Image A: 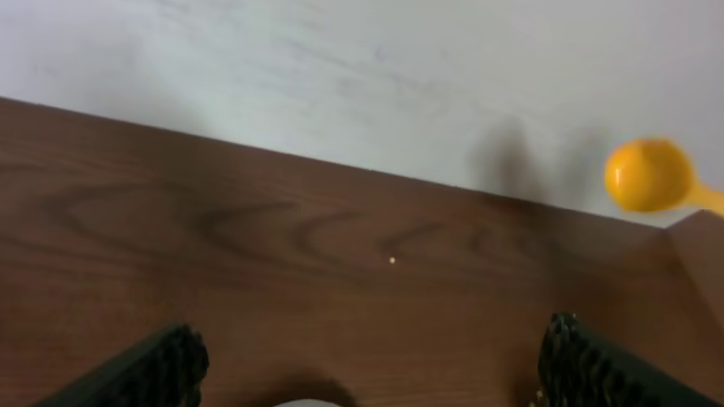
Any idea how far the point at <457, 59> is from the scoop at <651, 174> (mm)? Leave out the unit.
199
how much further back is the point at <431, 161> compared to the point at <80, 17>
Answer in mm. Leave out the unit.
217
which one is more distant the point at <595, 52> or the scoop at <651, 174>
point at <595, 52>
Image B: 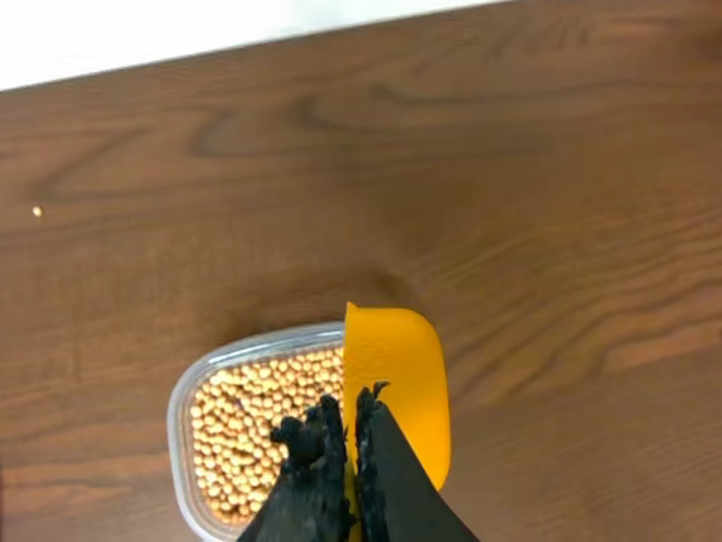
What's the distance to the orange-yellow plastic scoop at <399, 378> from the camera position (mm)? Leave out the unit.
120
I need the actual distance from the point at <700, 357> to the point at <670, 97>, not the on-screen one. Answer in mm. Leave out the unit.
246
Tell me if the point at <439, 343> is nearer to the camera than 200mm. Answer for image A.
no
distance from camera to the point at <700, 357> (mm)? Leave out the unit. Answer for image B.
399
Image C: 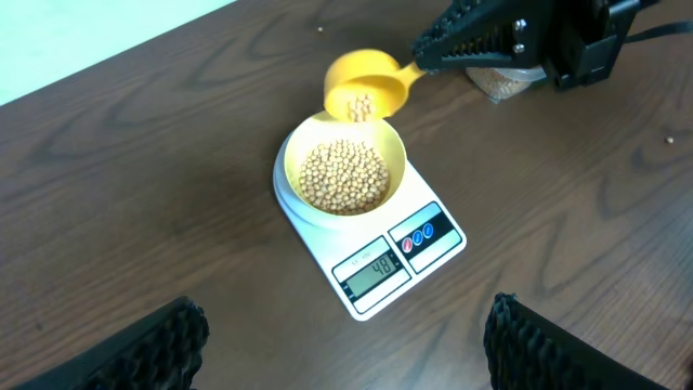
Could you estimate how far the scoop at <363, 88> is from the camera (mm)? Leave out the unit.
274
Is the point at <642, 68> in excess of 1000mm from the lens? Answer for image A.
no
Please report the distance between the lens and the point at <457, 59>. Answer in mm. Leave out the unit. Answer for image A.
404
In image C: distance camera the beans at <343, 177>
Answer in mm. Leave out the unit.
378
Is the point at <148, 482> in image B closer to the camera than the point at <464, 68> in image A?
yes
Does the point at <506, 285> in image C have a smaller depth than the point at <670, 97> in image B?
yes
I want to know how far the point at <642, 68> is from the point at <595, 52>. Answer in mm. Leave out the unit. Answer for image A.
75
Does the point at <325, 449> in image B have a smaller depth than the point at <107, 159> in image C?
yes
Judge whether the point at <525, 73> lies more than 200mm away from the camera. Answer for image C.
yes
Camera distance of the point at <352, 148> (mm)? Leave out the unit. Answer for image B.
428
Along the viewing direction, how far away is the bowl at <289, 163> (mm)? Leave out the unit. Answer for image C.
351
